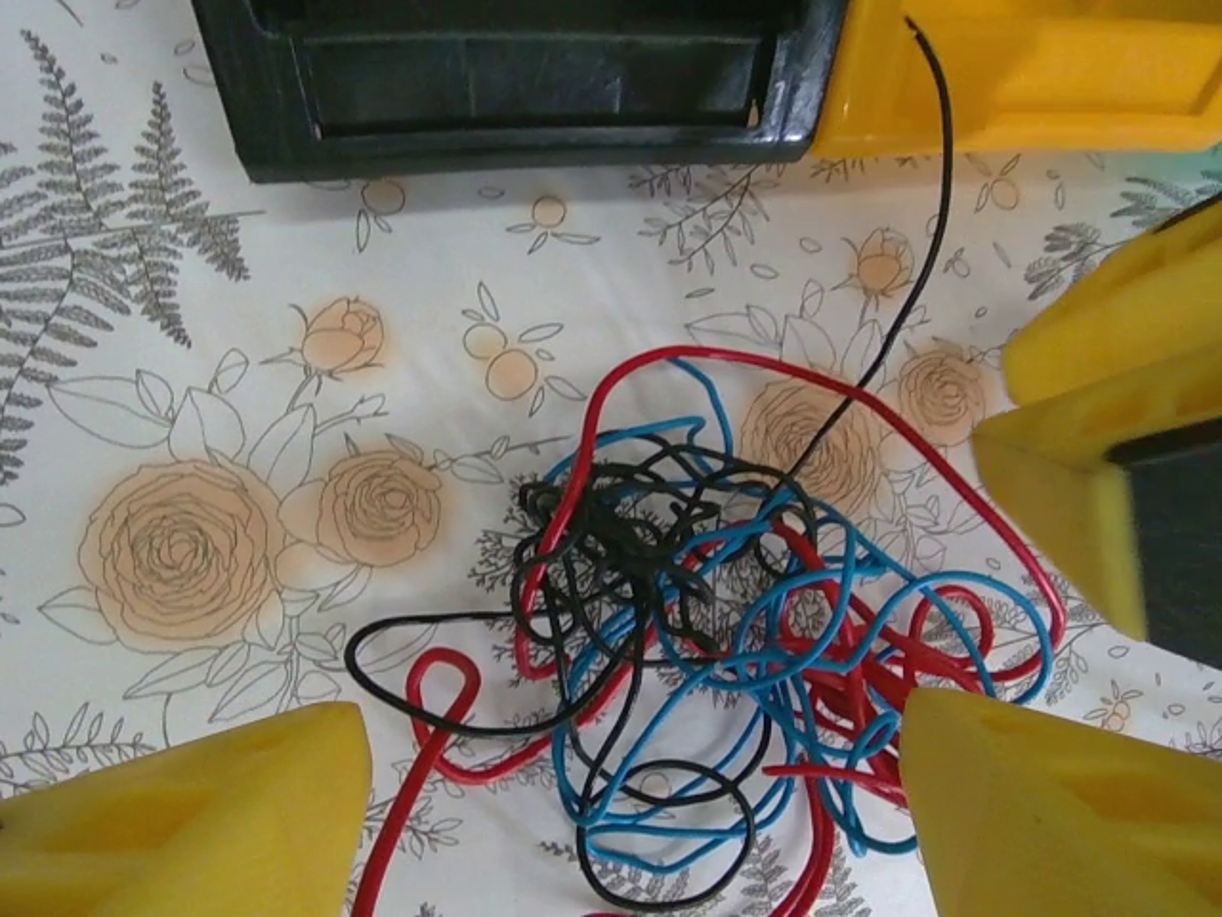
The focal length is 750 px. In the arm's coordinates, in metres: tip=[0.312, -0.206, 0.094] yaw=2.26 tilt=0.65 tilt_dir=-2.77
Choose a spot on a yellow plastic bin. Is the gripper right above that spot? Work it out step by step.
Yellow plastic bin: pixel (1045, 75)
Spot straight below the gripper: (555, 668)
Error right in the picture ≈ 0.108 m
Error up in the picture ≈ 0.131 m
Picture right, in the arm's axes = (cos(yaw), sin(yaw)) = (cos(2.26), sin(2.26)) = (-0.636, 0.772)
Picture up, in the arm's axes = (-sin(yaw), cos(yaw)) = (-0.772, -0.636)
Move = error right × picture right + error up × picture up = 0.108 × (-0.636, 0.772) + 0.131 × (-0.772, -0.636) = (-0.170, 0.000) m
Goal = tip + move = (0.312, -0.206) + (-0.170, 0.000) = (0.142, -0.206) m
Distance to move = √((-0.170)² + 0.000²) = 0.170 m
Lined up (within 0.02 m)? 0.170 ≥ 0.02, so no
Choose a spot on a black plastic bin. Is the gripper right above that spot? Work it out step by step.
Black plastic bin: pixel (337, 86)
Spot straight below the gripper: (555, 668)
Error right in the picture ≈ -0.045 m
Error up in the picture ≈ 0.109 m
Picture right, in the arm's axes = (cos(yaw), sin(yaw)) = (cos(2.26), sin(2.26)) = (-0.636, 0.772)
Picture up, in the arm's axes = (-sin(yaw), cos(yaw)) = (-0.772, -0.636)
Move = error right × picture right + error up × picture up = -0.045 × (-0.636, 0.772) + 0.109 × (-0.772, -0.636) = (-0.056, -0.104) m
Goal = tip + move = (0.312, -0.206) + (-0.056, -0.104) = (0.256, -0.310) m
Distance to move = √((-0.056)² + (-0.104)²) = 0.118 m
Lined up (within 0.02 m)? 0.118 ≥ 0.02, so no
